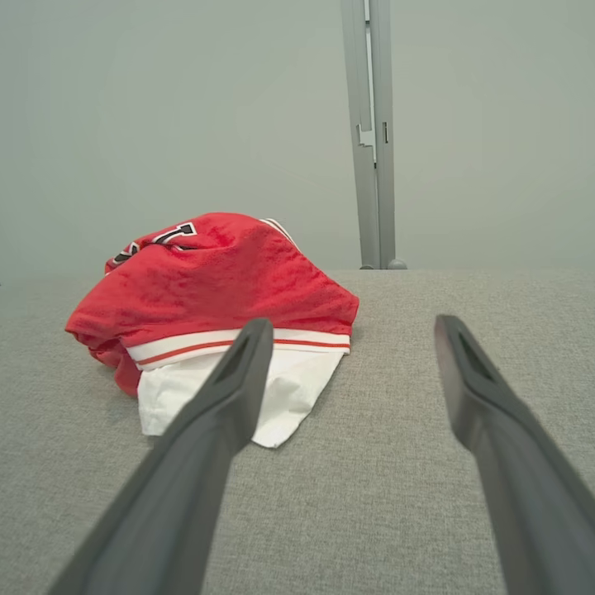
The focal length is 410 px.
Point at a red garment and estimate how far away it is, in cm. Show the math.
Location: (211, 273)
Edge pixels: (66, 326), (324, 273)
Apparent size = √((324 − 66)² + (326 − 273)²) = 263 px
Actual size ≈ 18.2 cm
Depth = focal length × actual size ÷ apparent size = 410 × 18.2 ÷ 263 = 28.4 cm
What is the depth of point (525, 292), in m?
0.41
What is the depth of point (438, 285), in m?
0.44
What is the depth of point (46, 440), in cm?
28.5
